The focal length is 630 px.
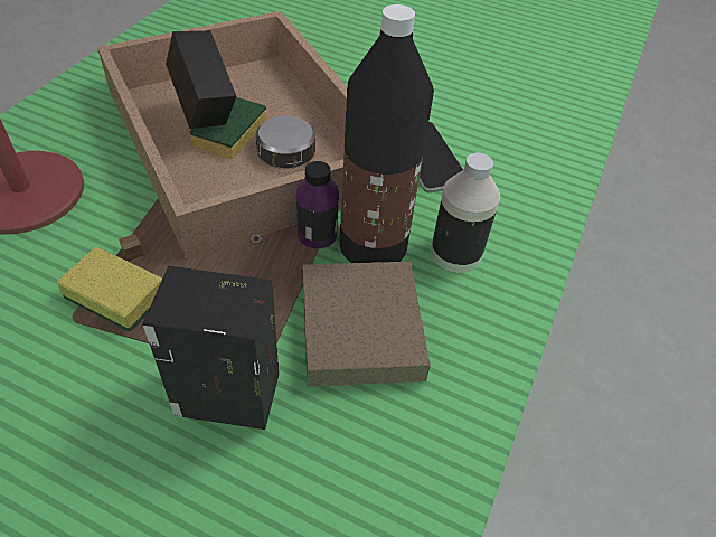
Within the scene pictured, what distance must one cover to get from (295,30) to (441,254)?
0.474 metres

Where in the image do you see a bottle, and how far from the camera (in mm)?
[465, 216], 713 mm

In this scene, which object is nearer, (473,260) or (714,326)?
(473,260)

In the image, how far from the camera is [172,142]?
0.914 metres

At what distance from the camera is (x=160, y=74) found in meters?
1.003

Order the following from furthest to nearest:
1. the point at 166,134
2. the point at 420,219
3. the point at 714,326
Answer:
1. the point at 714,326
2. the point at 166,134
3. the point at 420,219

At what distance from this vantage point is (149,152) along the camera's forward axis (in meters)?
0.785

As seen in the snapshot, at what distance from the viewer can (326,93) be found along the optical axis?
94.8cm

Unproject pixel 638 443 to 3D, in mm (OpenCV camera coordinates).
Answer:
(605, 378, 1361)

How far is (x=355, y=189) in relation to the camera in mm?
696

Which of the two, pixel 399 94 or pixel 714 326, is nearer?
pixel 399 94

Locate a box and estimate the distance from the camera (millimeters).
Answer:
(215, 345), 525 millimeters

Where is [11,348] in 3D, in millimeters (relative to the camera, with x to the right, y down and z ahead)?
(-377, 87, 677)

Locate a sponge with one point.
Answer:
[111,288]

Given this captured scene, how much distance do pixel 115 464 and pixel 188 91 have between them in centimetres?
49.5

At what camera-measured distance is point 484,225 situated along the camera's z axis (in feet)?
2.390

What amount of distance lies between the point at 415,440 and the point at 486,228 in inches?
10.21

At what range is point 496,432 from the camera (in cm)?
64.5

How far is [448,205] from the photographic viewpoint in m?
0.721

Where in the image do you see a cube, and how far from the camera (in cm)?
(131,247), 75.3 cm

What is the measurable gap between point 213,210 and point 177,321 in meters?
0.246
